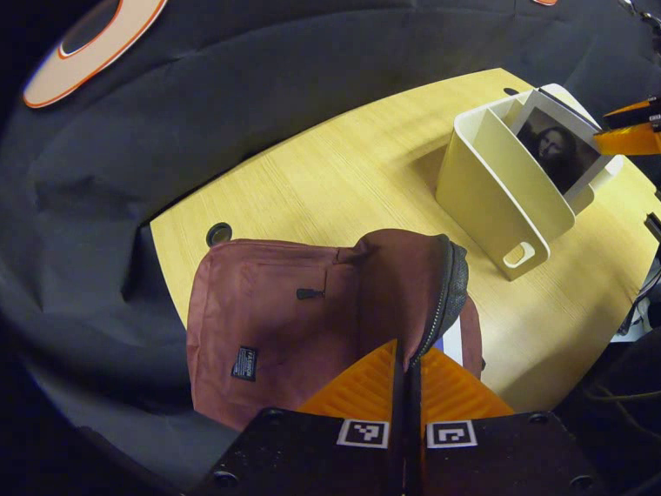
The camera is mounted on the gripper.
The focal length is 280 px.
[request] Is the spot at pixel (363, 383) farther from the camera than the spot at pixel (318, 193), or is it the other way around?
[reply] spot at pixel (318, 193)
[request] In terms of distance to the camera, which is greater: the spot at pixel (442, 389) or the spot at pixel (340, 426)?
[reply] spot at pixel (442, 389)
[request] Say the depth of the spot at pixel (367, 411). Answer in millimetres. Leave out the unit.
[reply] 83
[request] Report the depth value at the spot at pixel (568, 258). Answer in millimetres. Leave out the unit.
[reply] 378
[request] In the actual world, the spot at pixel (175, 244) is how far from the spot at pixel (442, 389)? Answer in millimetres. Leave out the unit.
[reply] 526
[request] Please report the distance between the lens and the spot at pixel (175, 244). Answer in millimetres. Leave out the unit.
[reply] 482
